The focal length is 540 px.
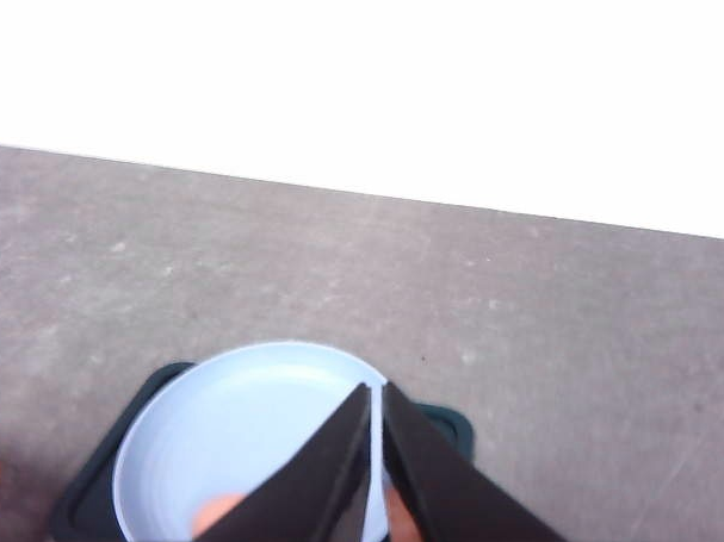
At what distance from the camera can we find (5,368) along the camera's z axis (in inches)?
18.63

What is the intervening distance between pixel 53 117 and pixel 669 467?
881 mm

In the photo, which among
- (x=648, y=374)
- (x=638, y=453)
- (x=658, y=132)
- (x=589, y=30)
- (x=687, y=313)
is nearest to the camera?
(x=638, y=453)

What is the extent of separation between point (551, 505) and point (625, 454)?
80 millimetres

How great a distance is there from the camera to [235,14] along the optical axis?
25.98 inches

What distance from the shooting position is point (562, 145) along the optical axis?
64.7 cm

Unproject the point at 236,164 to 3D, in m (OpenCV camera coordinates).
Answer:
(-0.179, -0.152, 0.776)

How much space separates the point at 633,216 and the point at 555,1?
277 millimetres

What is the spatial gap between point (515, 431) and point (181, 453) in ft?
0.826

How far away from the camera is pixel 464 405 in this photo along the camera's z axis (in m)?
0.443

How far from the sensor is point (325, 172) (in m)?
0.747

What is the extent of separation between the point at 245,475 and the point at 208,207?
1.333 feet

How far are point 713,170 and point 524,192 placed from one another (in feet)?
0.696

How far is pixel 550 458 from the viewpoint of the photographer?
403mm

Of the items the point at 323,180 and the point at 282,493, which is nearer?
the point at 282,493

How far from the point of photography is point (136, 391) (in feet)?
1.491

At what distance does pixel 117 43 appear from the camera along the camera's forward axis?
2.359 feet

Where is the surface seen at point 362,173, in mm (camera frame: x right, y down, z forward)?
(0, -133, 734)

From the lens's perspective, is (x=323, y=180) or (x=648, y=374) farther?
(x=323, y=180)

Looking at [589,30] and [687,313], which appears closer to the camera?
[687,313]

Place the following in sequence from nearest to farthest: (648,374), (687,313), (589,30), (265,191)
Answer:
(648,374) → (687,313) → (589,30) → (265,191)

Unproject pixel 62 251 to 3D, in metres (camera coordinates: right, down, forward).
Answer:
(-0.336, -0.022, 0.618)

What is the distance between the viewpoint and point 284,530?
0.068 metres
